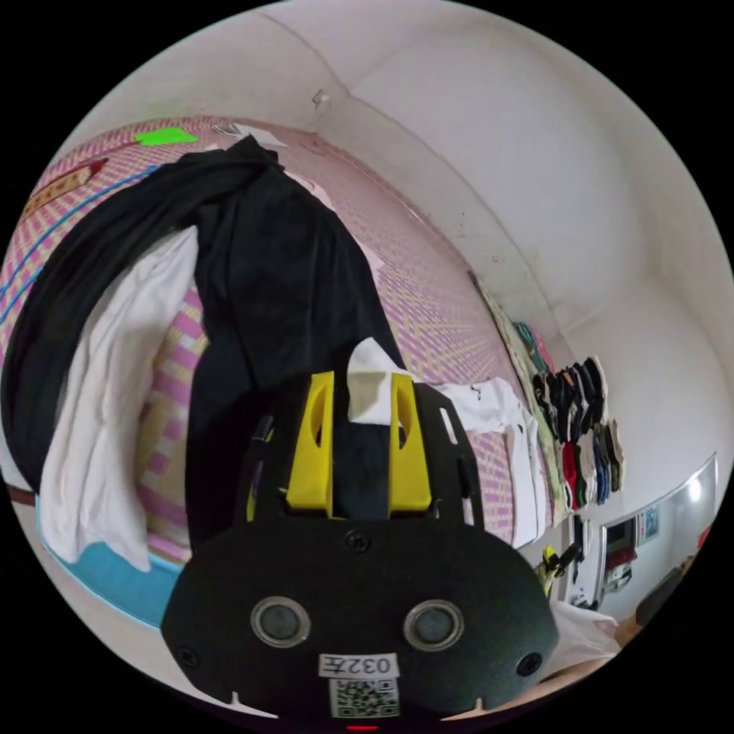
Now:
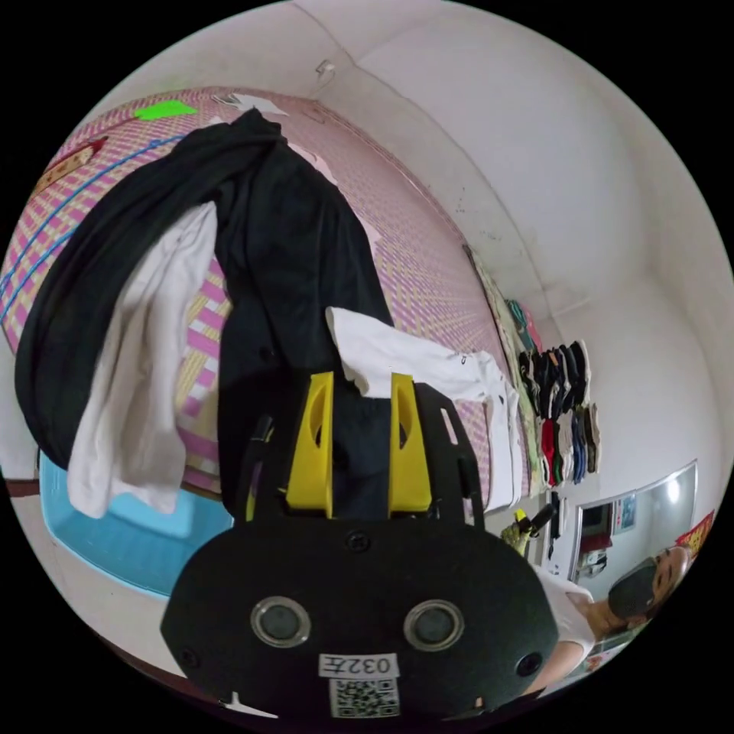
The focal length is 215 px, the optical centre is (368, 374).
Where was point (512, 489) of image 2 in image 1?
[536, 523]
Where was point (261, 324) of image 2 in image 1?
[239, 364]
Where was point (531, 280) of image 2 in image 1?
[537, 300]
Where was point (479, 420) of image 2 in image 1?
[500, 456]
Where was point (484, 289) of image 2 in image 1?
[492, 314]
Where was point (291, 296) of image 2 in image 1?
[277, 330]
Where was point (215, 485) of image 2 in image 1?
[185, 554]
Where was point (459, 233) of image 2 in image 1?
[462, 259]
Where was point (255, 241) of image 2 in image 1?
[239, 269]
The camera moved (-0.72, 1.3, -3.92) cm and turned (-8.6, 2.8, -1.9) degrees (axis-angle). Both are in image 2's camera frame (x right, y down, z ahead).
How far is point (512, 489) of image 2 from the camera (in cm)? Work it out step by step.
In image 1: (536, 523)
Lens distortion: too large to triangulate
Estimated depth ≈ 58.2 cm
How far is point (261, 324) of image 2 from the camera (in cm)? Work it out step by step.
In image 1: (239, 364)
Lens distortion: too large to triangulate
Estimated depth ≈ 17.8 cm
